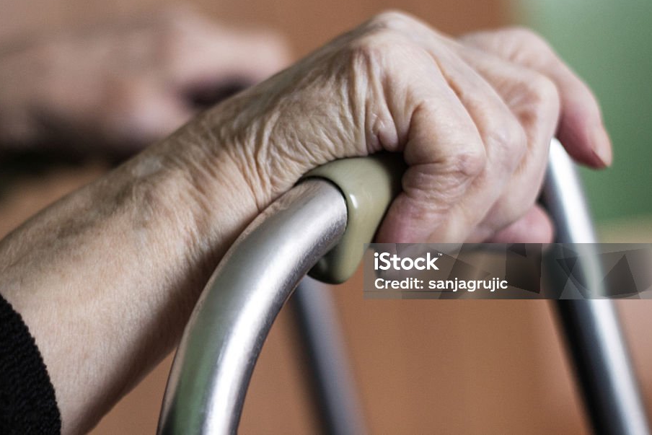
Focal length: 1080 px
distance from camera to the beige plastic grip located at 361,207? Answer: Depth: 34 centimeters.
